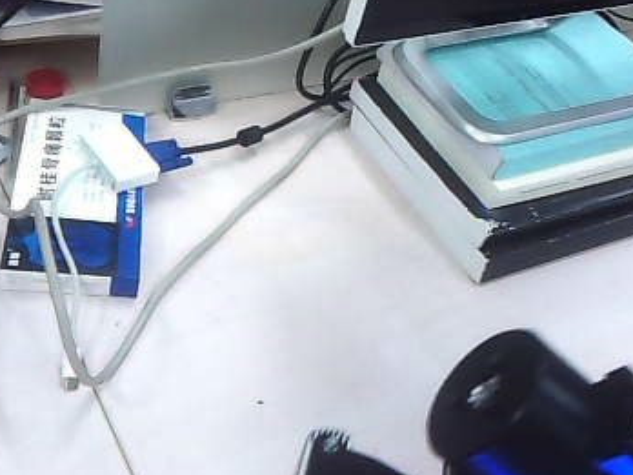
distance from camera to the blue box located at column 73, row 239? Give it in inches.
23.4 inches
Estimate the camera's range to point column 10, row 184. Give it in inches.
25.3 inches
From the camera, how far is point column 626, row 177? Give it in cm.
75.8 centimetres
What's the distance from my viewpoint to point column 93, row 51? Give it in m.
0.773 metres
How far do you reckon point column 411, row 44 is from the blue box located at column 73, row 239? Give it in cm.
34.0 centimetres
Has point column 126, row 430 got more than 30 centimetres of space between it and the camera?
yes
